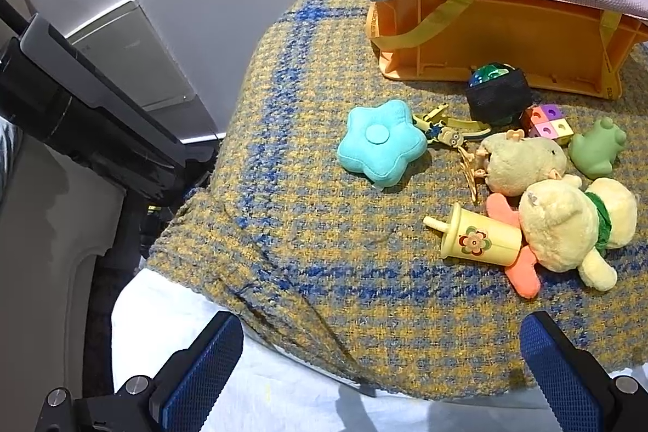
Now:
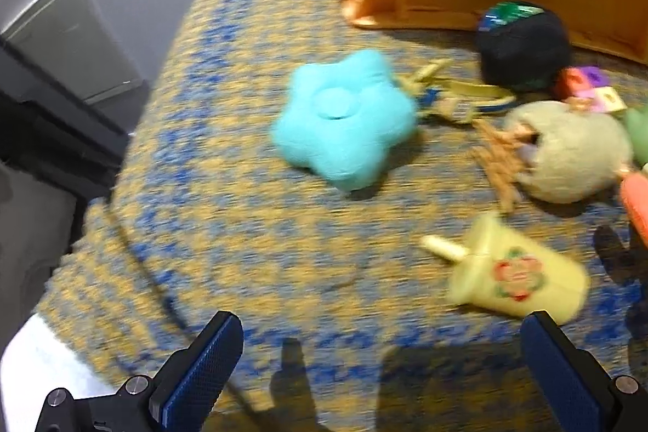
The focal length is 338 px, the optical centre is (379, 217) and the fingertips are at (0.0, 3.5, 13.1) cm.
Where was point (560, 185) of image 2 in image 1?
[503, 183]
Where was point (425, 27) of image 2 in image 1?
[435, 79]
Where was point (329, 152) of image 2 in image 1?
[372, 164]
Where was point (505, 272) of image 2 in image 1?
[465, 240]
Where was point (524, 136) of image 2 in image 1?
[485, 155]
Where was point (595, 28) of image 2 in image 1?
[563, 73]
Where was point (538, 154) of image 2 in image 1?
[489, 165]
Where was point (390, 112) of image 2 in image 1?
[410, 140]
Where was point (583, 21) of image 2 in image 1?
[551, 68]
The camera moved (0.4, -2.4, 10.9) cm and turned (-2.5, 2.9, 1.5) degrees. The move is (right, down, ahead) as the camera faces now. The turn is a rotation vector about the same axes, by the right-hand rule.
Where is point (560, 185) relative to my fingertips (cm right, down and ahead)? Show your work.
Same point in image 1: (503, 183)
Lens distortion: too large to triangulate
Depth ≈ 14.2 cm
Right of the camera ≈ 8.5 cm
Down from the camera ≈ -1.5 cm
From the fingertips = (right, down, depth) - fingertips = (8.5, -1.5, 14.2) - (0.0, 3.5, 13.1) = (8.5, -5.0, 1.1) cm
Would the fingertips close on that exact spot? no
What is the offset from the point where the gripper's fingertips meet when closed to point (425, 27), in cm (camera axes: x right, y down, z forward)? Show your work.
Same point in image 1: (435, 79)
Lens distortion: too large to triangulate
Depth ≈ 20.7 cm
Right of the camera ≈ 3.2 cm
Down from the camera ≈ -13.3 cm
From the fingertips = (right, down, depth) - fingertips = (3.2, -13.3, 20.7) - (0.0, 3.5, 13.1) = (3.2, -16.8, 7.6) cm
Would the fingertips close on that exact spot? no
